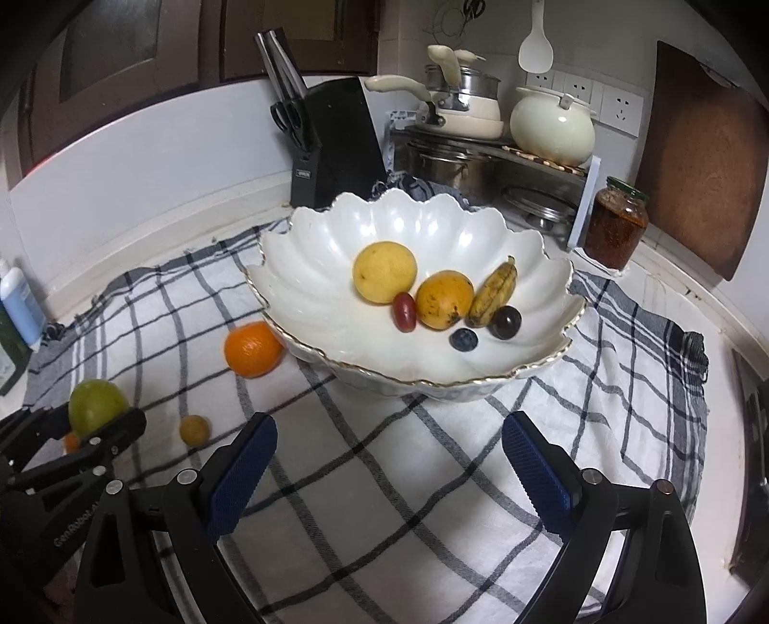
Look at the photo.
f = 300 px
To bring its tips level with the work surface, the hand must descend 67 millimetres.
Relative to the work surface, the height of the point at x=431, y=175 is 48 millimetres.
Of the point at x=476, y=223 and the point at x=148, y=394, the point at x=148, y=394 is lower.
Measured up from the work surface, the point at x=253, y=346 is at 33 millimetres.
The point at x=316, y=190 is 43 millimetres above the work surface.
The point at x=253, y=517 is 0 millimetres above the work surface.
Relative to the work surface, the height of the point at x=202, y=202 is 52 millimetres.
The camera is 183 millimetres above the work surface.
